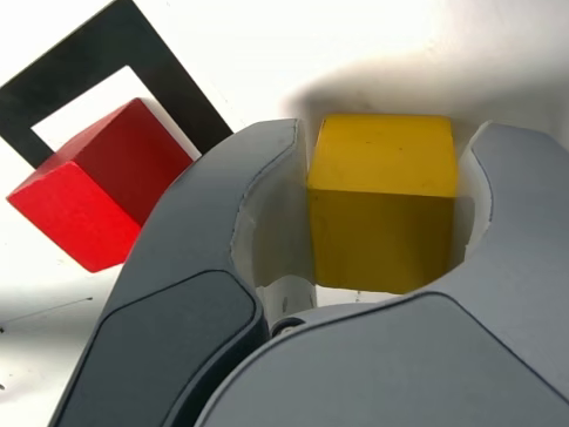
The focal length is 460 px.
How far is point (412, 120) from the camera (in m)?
0.143
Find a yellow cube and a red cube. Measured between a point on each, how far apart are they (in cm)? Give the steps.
Yellow cube: pixel (380, 211), depth: about 11.8 cm
Red cube: pixel (97, 182), depth: about 13.8 cm
Difference across the image: about 8.3 cm
Depth difference = 13.8 - 11.8 = 2.0 cm
Straight-line distance = sqrt(difference across the image^2 + depth difference^2) = sqrt(8.3^2 + 2.0^2) = 8.5 cm
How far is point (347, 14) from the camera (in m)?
0.131
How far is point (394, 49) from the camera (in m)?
0.135
